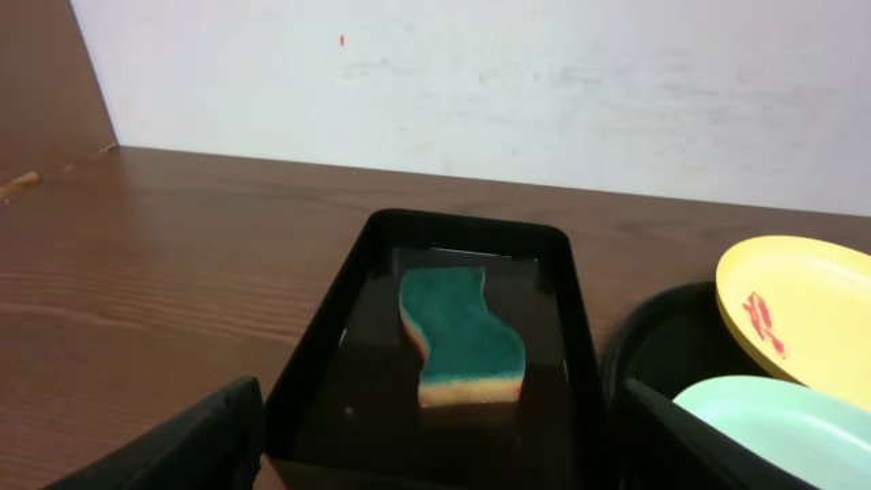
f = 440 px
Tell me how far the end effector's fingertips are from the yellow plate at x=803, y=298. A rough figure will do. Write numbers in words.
Forty-two centimetres
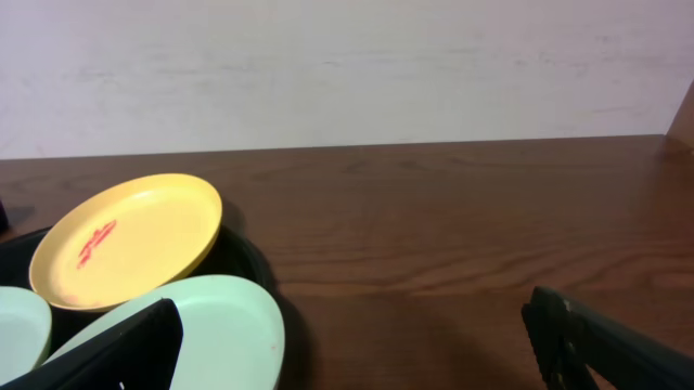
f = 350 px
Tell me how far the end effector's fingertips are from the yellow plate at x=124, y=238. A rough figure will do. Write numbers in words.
Thirty-seven centimetres
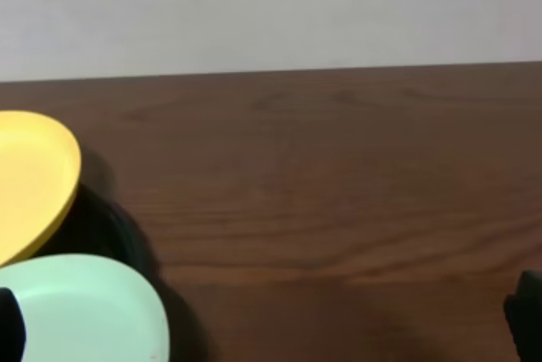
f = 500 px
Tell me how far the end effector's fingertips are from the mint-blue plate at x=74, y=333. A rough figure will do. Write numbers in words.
Twenty-three centimetres
